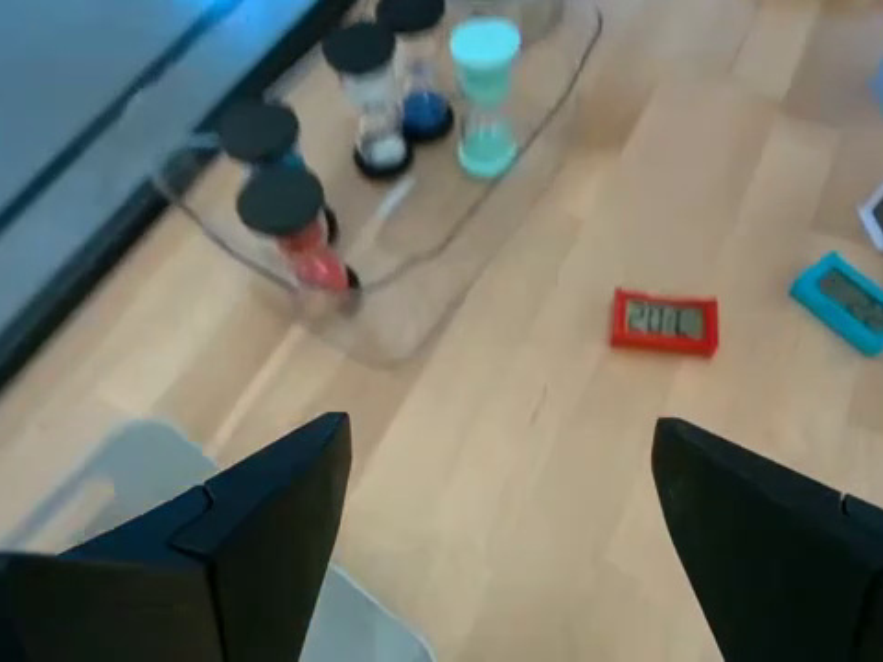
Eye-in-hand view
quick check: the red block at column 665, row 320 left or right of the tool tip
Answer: right
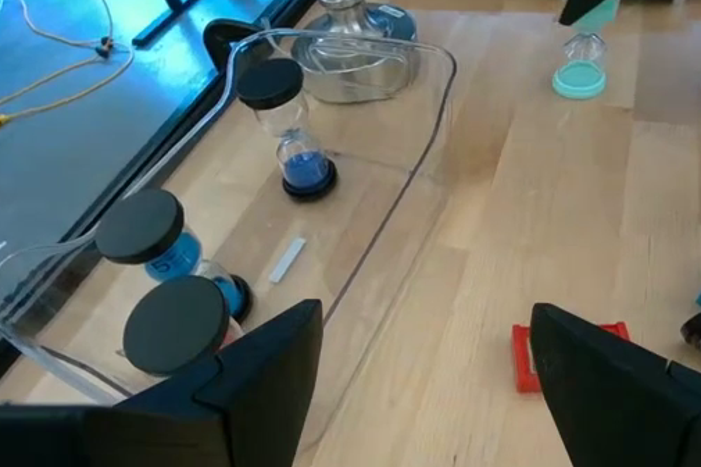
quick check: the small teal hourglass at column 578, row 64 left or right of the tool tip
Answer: right
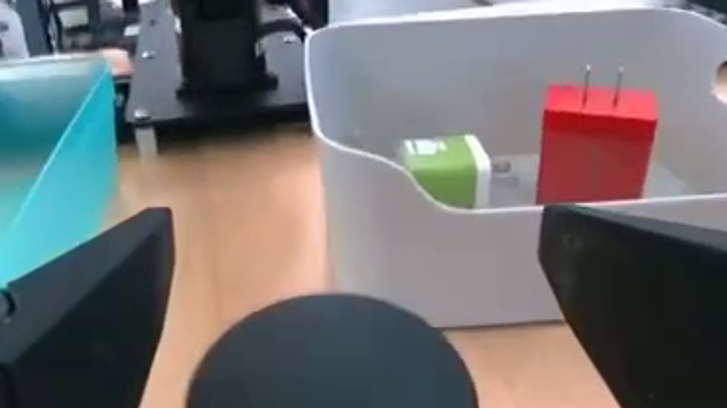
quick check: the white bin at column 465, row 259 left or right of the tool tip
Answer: right
